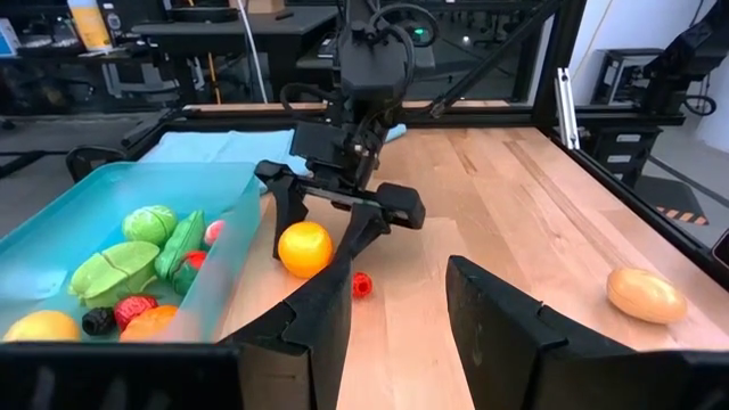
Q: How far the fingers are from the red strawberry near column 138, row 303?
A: Approx. 27.1 centimetres.
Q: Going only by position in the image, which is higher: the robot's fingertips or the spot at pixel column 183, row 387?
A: The robot's fingertips.
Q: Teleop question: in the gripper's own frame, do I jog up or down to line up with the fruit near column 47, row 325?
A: Down.
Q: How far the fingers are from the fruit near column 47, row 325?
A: Approx. 28.6 centimetres.
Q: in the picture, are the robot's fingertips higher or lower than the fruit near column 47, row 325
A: Higher.
